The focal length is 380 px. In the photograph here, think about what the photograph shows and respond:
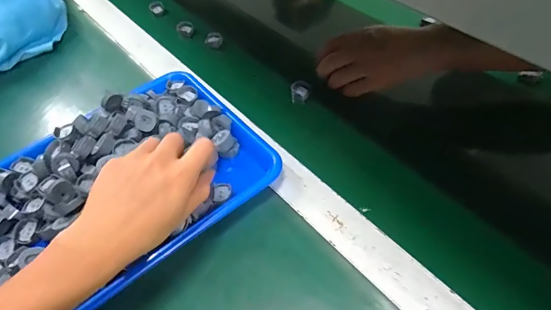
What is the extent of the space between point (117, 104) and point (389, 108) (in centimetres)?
40.5

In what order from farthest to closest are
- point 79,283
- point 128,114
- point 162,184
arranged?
point 128,114 > point 162,184 > point 79,283

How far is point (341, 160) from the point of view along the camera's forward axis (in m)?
0.644

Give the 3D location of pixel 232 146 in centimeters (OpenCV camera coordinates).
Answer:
(-5.2, -1.0, 46.4)

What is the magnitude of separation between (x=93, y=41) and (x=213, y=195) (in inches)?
16.89

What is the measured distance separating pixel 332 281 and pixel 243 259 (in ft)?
0.303

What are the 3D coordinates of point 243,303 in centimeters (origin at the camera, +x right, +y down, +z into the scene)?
(-3.1, 14.3, 36.7)

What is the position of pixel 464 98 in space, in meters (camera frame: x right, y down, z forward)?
(0.287, -0.086, 0.578)

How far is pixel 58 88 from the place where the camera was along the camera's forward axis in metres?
0.640

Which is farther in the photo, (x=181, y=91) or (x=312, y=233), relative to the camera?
(x=181, y=91)

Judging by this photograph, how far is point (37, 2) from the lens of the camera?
2.102 feet

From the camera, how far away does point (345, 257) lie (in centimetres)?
38.9

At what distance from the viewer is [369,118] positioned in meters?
0.623

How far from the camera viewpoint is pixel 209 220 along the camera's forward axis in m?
0.400

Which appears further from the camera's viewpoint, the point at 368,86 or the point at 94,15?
the point at 94,15

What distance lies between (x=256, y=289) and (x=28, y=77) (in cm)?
55.0

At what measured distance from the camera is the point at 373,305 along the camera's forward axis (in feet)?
1.166

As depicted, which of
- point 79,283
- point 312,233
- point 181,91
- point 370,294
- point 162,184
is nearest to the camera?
point 79,283

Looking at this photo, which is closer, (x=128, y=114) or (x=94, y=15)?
(x=128, y=114)

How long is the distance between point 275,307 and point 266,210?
0.104m

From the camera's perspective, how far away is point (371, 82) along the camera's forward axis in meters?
0.486

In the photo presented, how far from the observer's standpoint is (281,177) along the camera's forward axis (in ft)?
1.484
